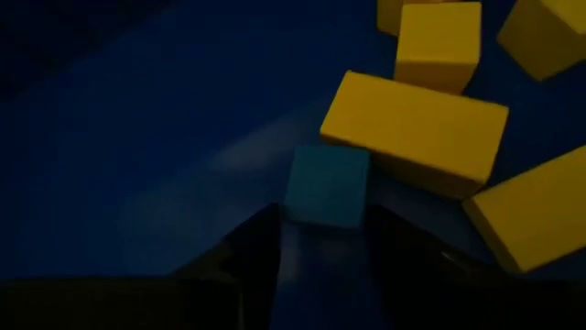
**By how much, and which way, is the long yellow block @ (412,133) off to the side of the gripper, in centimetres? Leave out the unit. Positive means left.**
-2.8

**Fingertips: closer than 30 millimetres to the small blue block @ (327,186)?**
yes

